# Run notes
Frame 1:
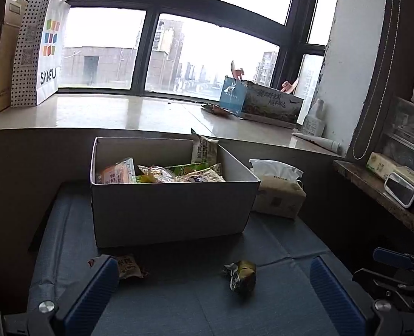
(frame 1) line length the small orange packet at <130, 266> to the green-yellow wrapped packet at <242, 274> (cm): 16.5
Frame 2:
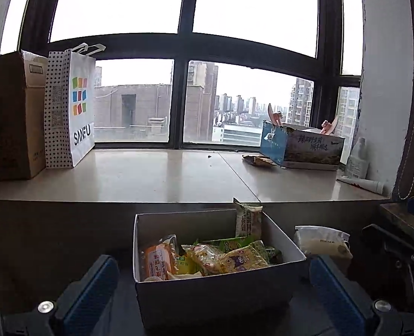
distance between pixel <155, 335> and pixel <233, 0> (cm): 122.9
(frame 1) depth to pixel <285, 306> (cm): 30.0
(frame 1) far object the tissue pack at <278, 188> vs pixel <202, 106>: pixel <202, 106>
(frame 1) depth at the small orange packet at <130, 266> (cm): 30.0
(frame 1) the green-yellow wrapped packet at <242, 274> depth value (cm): 30.9
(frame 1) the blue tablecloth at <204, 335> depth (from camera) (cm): 23.8
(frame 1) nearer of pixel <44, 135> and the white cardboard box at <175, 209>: white cardboard box at <175, 209>
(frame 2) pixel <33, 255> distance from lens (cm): 47.7
